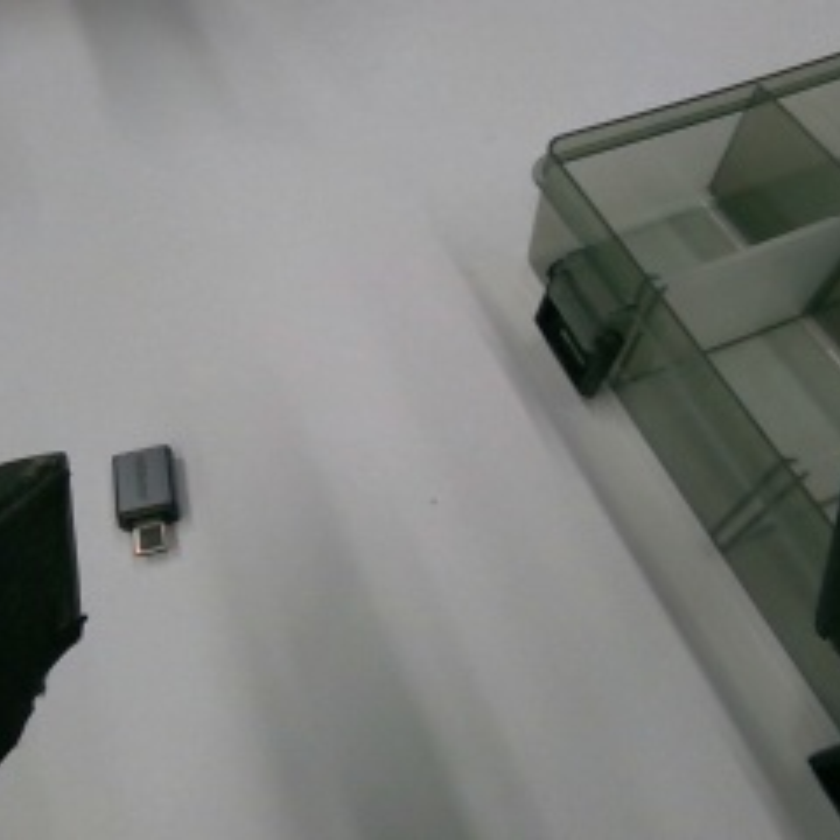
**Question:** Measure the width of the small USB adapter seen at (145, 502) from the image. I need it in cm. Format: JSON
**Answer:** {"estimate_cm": 1.4}

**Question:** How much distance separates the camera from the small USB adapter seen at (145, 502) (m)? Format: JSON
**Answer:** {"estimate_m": 0.180}

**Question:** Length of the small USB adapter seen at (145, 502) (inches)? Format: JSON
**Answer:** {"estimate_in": 1.0}

